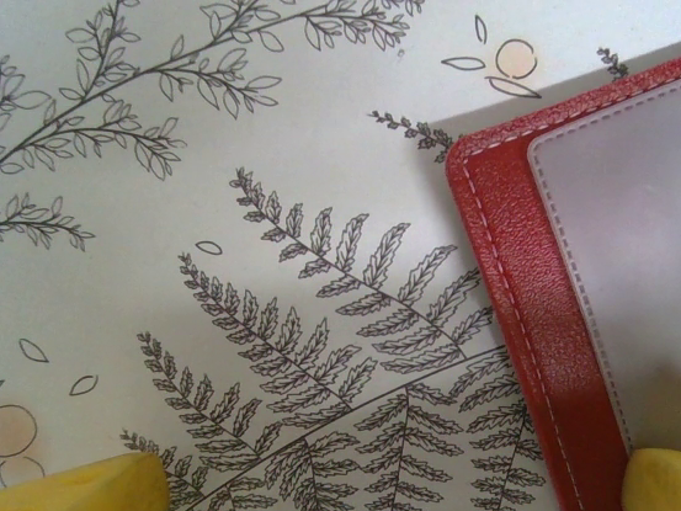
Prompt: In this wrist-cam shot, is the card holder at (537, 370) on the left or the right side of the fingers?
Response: Right.

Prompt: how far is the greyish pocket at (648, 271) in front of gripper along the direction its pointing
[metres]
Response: About 0.012m.

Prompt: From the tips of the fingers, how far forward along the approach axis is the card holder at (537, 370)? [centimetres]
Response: About 0.5cm.

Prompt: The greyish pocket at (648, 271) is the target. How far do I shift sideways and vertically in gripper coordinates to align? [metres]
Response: Right 0.045m; up 0.038m.

